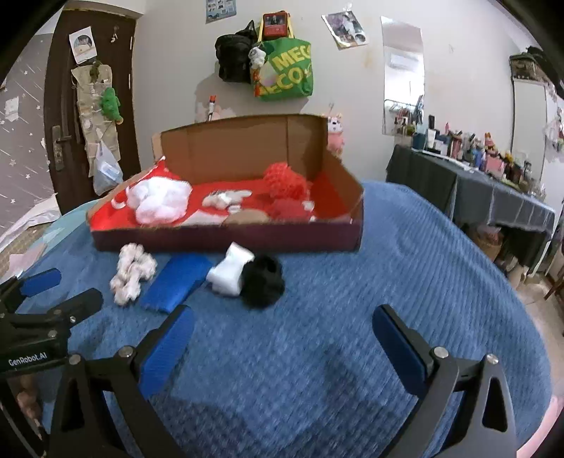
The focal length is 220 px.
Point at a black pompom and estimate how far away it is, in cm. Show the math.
Pixel: (263, 282)
Endpoints: (262, 308), (264, 255)
Size in the image = √((264 - 262)² + (308 - 255)²) = 53 px
Real size ≈ 4.2 cm
Depth = focal length · real size / size in the image = 220 · 4.2 / 53 = 17.4 cm
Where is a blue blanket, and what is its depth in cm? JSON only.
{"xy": [298, 377], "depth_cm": 11.7}
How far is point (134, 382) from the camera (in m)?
0.046
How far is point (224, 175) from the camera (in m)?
0.435
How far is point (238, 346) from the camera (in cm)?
13.8
